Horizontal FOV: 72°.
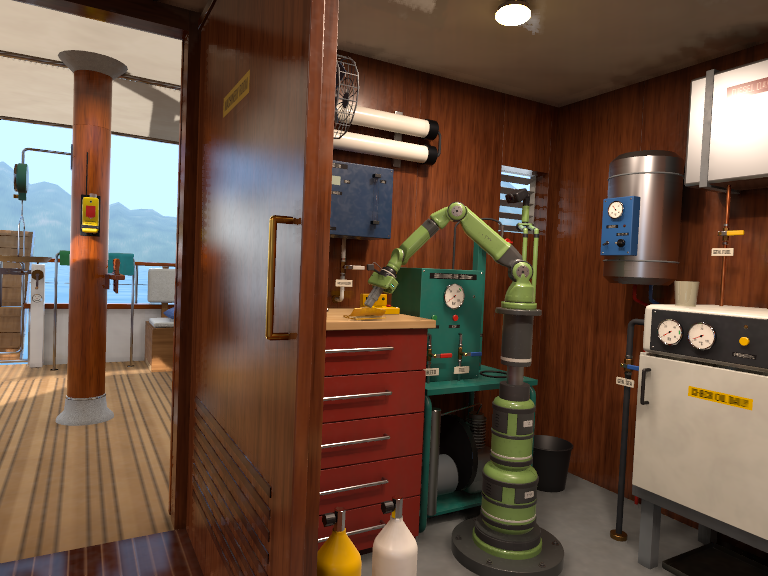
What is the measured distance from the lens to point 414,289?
2240 millimetres

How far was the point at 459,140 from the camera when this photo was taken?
269.8 centimetres

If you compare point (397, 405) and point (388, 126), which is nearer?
point (397, 405)

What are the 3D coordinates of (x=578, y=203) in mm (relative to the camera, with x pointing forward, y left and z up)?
(2892, -1057, 459)

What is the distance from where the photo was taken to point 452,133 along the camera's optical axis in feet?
8.773

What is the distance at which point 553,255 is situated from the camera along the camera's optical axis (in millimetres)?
3038

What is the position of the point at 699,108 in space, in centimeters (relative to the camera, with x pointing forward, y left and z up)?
(209.2, -124.0, 70.5)

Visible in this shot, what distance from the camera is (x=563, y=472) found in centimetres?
263.7

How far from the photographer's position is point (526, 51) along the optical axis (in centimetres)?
229.1

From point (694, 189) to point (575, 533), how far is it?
1.570 meters

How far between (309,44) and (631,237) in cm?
170.2

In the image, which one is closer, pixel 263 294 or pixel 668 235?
pixel 263 294

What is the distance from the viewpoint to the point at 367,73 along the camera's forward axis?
7.957 feet

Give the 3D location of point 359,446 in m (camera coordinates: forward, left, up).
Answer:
(1.933, 0.089, -0.576)

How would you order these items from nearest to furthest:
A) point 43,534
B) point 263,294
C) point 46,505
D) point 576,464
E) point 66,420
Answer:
point 263,294, point 43,534, point 46,505, point 576,464, point 66,420

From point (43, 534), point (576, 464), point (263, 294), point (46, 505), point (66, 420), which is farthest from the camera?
point (66, 420)

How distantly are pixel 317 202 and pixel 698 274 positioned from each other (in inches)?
77.37

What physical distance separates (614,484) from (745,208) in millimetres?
1434

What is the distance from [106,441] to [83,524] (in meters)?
1.058

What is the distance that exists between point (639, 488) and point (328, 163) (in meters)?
1.699

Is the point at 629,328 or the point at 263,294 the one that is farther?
the point at 629,328

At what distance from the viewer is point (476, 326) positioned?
7.716 ft

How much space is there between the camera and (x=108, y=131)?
3.456 meters
